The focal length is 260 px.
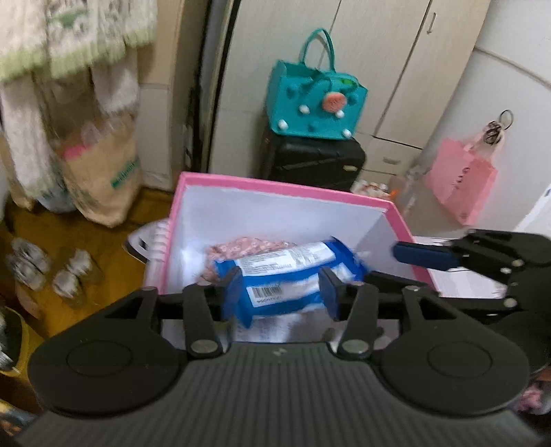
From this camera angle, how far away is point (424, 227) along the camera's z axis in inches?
45.06

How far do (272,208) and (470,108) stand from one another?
1176 millimetres

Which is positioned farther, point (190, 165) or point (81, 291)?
point (190, 165)

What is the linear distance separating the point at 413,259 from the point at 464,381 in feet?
0.507

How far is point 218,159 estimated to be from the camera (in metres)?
1.009

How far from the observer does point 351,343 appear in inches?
2.37

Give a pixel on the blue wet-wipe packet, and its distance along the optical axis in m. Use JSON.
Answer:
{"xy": [282, 272], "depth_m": 0.217}

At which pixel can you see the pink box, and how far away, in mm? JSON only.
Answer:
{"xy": [276, 184], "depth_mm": 217}

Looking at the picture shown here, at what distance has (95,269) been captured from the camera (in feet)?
2.638

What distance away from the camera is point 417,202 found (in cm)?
117.3

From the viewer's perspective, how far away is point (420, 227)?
1.173 metres

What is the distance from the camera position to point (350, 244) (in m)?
0.287

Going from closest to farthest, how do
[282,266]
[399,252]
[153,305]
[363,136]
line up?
[153,305] < [399,252] < [282,266] < [363,136]

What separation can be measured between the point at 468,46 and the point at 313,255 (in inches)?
49.33

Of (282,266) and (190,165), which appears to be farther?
(190,165)

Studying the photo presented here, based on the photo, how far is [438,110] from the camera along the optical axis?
990 mm

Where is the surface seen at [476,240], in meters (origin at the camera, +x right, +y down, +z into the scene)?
(0.153, 0.022, 0.155)

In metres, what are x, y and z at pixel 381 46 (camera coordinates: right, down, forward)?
(0.382, -0.619, 0.756)

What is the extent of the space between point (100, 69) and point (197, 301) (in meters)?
0.924
